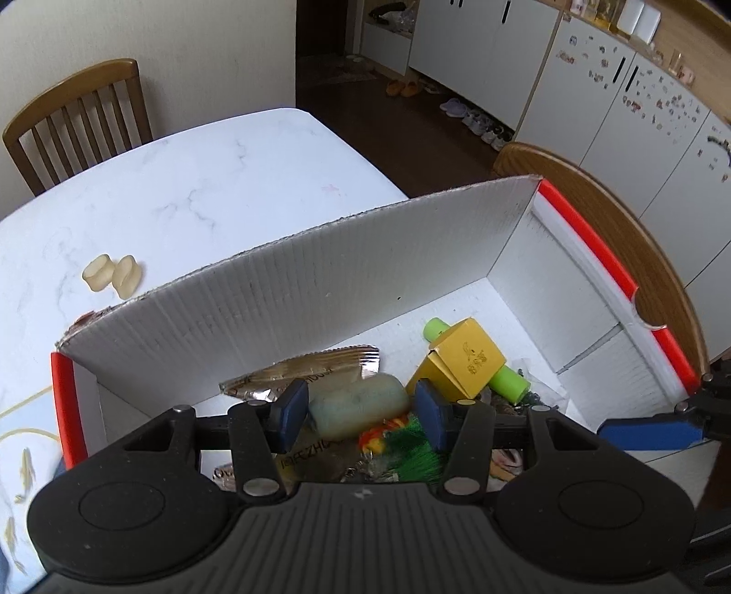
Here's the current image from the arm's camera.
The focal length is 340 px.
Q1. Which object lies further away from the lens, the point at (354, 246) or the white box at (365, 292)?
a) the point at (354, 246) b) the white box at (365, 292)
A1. b

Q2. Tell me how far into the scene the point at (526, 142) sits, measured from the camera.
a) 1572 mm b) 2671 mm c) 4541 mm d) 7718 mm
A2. a

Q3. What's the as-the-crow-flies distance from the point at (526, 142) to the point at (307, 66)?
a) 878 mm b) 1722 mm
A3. b

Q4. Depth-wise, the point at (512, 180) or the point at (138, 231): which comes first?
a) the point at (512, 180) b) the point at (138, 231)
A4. a

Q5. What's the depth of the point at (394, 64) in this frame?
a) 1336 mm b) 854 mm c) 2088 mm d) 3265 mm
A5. c

